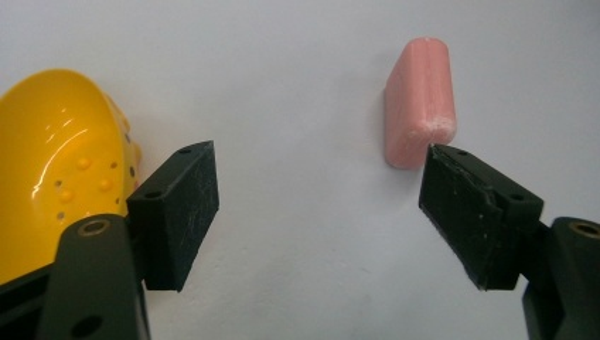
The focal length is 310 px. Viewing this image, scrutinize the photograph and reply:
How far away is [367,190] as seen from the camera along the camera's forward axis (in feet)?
0.703

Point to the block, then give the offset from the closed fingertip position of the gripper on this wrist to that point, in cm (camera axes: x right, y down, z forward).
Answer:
(418, 99), offset (6.6, -3.7, 7.6)

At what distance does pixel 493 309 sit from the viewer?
188 millimetres

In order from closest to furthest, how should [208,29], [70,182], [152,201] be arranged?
[152,201] < [70,182] < [208,29]

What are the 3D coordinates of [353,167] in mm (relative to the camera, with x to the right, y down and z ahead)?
(38, -2, 220)

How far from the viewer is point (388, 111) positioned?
0.227 m

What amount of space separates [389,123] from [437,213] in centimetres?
12.9

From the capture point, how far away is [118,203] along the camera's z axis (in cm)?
17.7

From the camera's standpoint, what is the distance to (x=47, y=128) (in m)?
0.177

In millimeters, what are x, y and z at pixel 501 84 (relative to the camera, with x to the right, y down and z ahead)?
(171, -73, 259)

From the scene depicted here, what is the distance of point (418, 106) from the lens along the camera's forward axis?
181 millimetres

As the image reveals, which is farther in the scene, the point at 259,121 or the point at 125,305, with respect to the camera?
the point at 259,121

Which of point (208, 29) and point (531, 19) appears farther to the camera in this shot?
point (531, 19)

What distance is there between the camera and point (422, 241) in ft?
0.664

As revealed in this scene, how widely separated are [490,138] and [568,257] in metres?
0.206

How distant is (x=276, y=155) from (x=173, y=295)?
0.110m

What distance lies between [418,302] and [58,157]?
234 millimetres

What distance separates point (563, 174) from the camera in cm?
22.9
